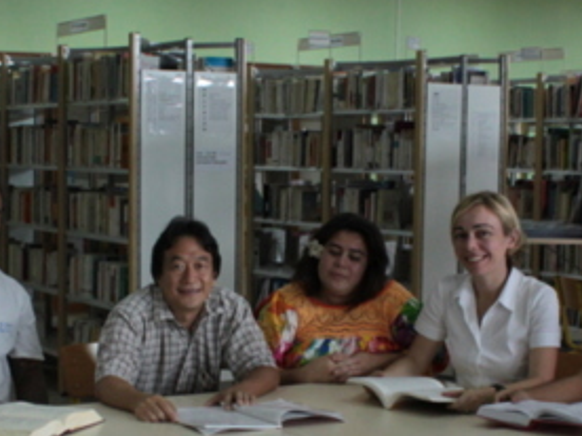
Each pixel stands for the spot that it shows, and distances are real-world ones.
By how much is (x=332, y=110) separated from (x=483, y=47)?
684 cm

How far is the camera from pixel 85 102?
7.69 meters

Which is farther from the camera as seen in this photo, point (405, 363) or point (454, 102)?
point (454, 102)

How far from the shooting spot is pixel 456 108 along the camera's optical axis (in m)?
7.56

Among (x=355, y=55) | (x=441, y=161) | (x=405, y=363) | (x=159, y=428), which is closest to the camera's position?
(x=159, y=428)

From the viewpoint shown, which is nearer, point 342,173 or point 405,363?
point 405,363

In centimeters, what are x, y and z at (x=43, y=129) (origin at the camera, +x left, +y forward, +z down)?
(170, 838, -60)

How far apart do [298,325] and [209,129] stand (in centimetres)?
342

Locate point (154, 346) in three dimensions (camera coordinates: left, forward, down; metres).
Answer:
(0.41, 3.66, 0.39)

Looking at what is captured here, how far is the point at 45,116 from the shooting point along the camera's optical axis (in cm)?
862

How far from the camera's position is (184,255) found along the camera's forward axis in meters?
3.58

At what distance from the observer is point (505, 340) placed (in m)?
3.80

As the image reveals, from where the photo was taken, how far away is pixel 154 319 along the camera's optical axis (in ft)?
12.0

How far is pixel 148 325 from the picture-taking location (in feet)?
12.0

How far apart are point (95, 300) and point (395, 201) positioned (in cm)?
200

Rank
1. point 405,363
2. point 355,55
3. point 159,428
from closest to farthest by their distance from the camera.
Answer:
1. point 159,428
2. point 405,363
3. point 355,55

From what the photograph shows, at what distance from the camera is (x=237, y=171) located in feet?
24.5

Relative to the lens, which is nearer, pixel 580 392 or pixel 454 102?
pixel 580 392

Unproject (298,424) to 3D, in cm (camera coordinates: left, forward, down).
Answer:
(-2, 319, 54)

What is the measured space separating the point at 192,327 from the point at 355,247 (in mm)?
626

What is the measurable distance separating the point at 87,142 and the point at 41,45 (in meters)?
3.83

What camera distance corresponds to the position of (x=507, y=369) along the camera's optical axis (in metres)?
3.79

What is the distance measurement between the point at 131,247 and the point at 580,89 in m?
3.94
